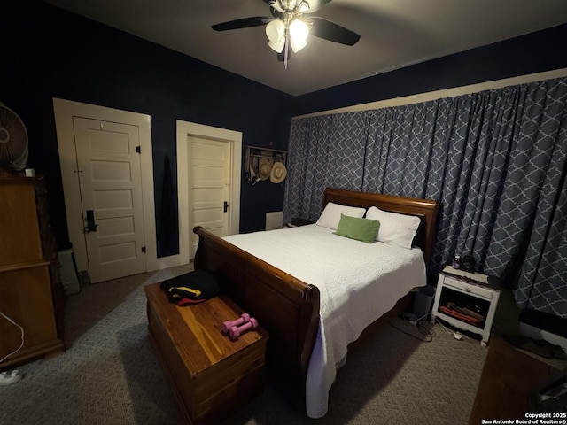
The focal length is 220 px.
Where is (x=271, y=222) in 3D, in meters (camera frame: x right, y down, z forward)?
(-0.22, 0.19, 4.15)

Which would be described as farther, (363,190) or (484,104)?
(363,190)

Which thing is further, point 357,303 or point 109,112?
point 109,112

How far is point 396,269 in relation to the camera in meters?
1.87

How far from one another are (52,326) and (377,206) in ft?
10.6

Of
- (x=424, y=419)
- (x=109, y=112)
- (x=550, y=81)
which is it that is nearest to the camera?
(x=424, y=419)

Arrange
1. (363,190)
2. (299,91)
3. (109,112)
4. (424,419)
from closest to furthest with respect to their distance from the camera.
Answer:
(424,419) < (109,112) < (363,190) < (299,91)

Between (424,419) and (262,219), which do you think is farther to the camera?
(262,219)

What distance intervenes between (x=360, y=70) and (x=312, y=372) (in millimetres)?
3241

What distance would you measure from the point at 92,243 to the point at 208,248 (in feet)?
5.04

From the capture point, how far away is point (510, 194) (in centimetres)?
202

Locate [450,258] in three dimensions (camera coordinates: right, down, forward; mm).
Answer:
(1815, 505, 2443)

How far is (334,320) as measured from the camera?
131cm

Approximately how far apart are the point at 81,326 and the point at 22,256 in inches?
34.6

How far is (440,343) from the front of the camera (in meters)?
2.03

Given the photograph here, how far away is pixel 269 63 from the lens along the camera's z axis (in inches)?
112

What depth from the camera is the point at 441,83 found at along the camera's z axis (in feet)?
8.04

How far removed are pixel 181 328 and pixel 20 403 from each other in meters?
1.04

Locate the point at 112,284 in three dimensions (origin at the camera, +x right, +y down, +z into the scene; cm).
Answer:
(-200, 85, 264)

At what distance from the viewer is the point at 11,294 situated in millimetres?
1453

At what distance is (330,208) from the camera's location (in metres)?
3.13

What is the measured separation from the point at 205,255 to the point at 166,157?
4.94ft

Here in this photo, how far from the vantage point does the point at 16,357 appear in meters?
1.51
